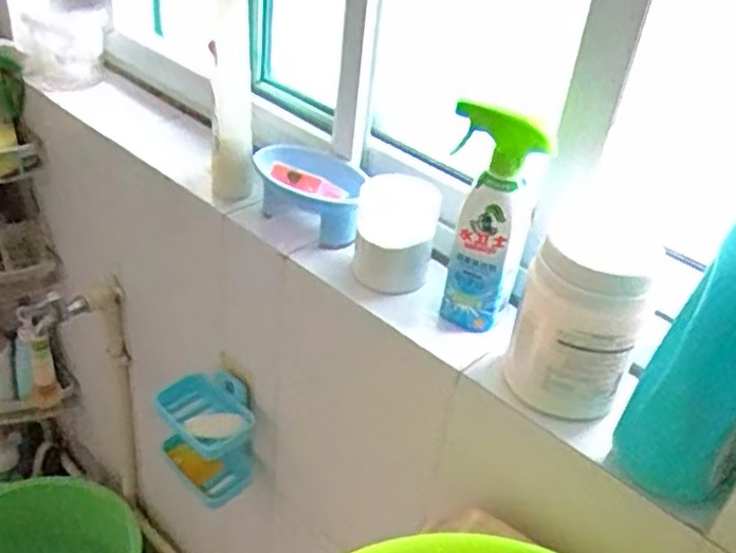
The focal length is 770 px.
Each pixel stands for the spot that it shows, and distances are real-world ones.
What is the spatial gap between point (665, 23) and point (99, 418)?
1161 mm

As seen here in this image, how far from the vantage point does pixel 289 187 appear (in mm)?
862

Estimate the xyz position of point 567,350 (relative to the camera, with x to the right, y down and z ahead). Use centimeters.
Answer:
(17.0, 6.3, 65.7)

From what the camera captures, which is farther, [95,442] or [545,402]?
[95,442]

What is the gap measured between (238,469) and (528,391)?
501 mm

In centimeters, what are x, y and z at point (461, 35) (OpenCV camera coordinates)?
(11.2, -28.9, 92.8)

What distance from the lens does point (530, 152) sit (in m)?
0.70

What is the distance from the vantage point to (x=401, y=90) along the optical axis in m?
0.90

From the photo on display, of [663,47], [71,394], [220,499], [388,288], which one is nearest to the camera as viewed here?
[663,47]

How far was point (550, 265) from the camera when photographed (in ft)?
2.10

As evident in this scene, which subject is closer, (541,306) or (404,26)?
(541,306)

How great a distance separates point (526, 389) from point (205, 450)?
0.49m

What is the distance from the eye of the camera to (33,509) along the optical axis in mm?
1388

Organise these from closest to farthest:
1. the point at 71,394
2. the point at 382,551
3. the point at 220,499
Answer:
the point at 382,551 < the point at 220,499 < the point at 71,394

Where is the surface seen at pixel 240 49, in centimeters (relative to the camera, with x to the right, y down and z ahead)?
(-14.2, -25.4, 86.7)

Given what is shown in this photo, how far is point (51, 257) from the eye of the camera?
4.213 ft

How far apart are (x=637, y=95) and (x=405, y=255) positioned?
0.921ft

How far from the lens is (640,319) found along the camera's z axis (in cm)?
65.4

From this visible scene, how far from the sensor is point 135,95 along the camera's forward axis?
113.7cm

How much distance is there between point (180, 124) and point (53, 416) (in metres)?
0.61

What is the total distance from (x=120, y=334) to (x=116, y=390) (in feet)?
0.53

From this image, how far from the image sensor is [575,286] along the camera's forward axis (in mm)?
630

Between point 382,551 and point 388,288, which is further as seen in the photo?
point 388,288
